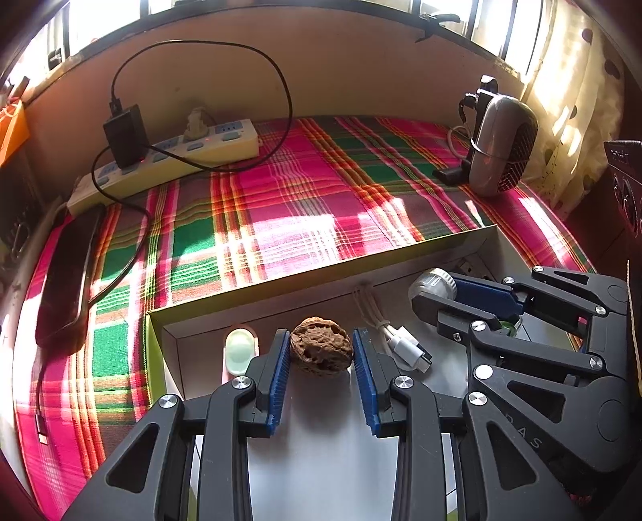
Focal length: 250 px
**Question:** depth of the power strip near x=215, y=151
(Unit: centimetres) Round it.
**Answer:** about 22 centimetres

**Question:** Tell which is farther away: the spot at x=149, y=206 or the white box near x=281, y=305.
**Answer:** the spot at x=149, y=206

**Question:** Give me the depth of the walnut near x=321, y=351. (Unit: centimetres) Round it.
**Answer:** about 10 centimetres

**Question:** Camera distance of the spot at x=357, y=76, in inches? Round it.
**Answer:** about 12 inches

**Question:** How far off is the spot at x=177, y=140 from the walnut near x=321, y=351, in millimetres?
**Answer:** about 294 millimetres

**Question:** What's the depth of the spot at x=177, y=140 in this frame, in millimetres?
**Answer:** about 234 millimetres

